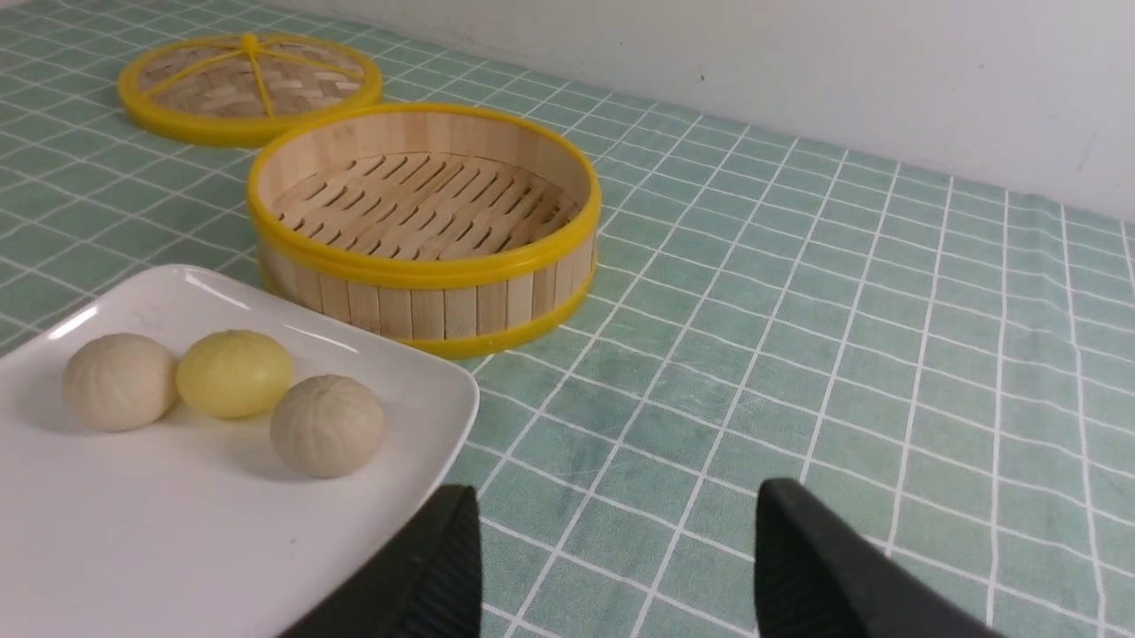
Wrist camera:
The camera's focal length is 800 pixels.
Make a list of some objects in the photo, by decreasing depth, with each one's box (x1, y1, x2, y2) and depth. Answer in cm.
woven bamboo lid: [119, 34, 381, 147], 68.0 cm
bamboo steamer basket: [248, 104, 601, 358], 53.8 cm
yellow bun: [176, 330, 294, 419], 39.1 cm
white tray: [0, 266, 479, 638], 36.2 cm

